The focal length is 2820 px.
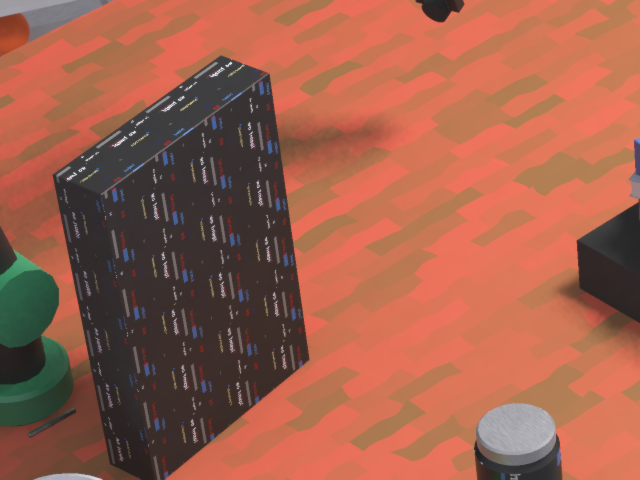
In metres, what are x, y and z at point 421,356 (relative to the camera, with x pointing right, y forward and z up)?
(0.092, 2.548, -0.105)

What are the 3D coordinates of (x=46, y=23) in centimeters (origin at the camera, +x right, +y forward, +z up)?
(-44.2, 455.3, 35.0)

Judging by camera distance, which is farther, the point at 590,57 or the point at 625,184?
the point at 590,57

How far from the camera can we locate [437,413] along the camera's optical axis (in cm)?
248.1

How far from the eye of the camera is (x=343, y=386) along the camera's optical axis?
252.6cm

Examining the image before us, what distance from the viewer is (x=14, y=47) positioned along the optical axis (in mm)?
4430

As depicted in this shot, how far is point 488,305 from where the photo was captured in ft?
8.53

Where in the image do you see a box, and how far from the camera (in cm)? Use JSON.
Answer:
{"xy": [184, 267], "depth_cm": 237.3}

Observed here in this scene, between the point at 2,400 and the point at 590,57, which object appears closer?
the point at 2,400

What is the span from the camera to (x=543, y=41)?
2.95 m

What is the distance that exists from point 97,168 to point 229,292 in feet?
0.67

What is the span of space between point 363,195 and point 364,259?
105mm

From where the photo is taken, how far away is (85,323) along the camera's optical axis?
2.38 m

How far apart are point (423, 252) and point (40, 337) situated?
38.6 centimetres

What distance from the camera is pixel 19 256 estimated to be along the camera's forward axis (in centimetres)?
248.2

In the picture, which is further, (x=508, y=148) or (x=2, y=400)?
(x=508, y=148)

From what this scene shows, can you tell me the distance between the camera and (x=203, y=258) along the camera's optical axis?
238.9 centimetres

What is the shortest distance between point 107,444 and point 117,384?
8.5 centimetres
